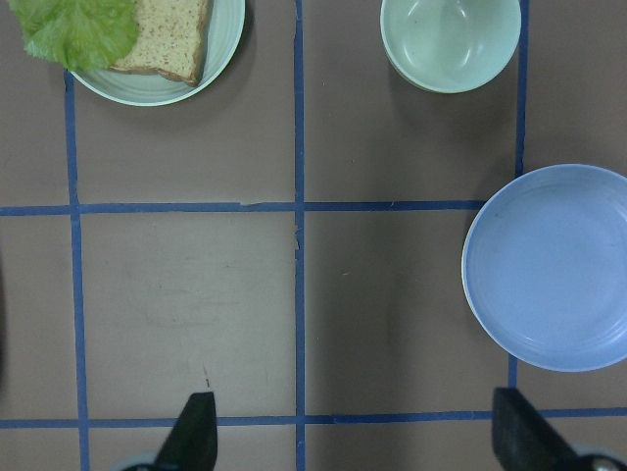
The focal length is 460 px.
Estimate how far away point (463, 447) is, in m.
0.534
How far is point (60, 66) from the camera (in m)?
0.476
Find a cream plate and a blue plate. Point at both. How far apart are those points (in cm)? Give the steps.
Cream plate: at (129, 88), depth ≈ 47.7 cm
Blue plate: at (545, 254), depth ≈ 50.1 cm
Offset across the image ≈ 47.7 cm
Depth offset = 50.1 − 47.7 = 2.4 cm
Total distance = √(offset across the image² + depth offset²) = √(47.7² + 2.4²) = 47.8 cm
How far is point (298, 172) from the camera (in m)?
0.496
